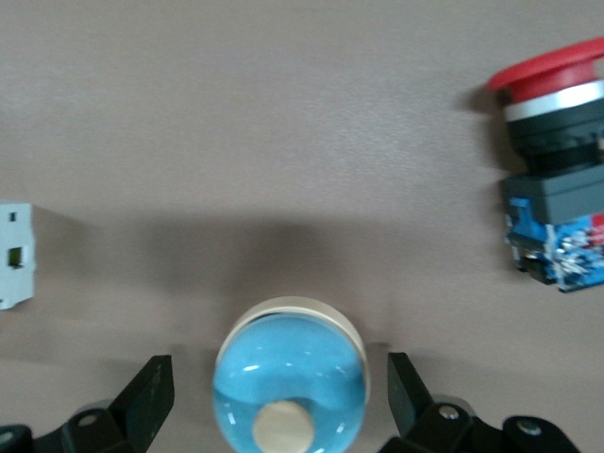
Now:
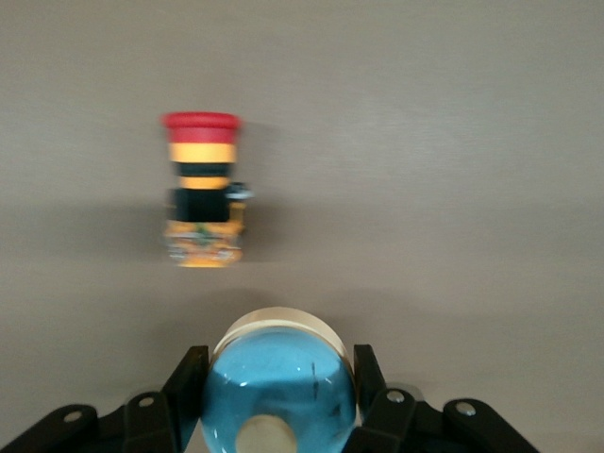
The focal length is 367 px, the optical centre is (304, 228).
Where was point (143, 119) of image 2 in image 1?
out of view
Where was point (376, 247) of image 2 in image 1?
out of view
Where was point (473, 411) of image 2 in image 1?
on the gripper
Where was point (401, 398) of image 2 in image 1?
on the gripper
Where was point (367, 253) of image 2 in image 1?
out of view
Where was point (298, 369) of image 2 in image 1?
moved
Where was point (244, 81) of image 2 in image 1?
out of view
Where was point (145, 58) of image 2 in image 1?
out of view
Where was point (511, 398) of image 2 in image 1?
[119, 150]
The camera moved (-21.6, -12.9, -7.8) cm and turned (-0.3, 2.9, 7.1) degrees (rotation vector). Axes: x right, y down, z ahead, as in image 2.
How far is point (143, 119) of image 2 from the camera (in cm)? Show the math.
In image 1: out of view, so can't triangulate
Depth by eye ≈ 20.1 cm
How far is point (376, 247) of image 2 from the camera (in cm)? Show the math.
In image 1: out of view, so can't triangulate
Depth by eye ≈ 21.2 cm
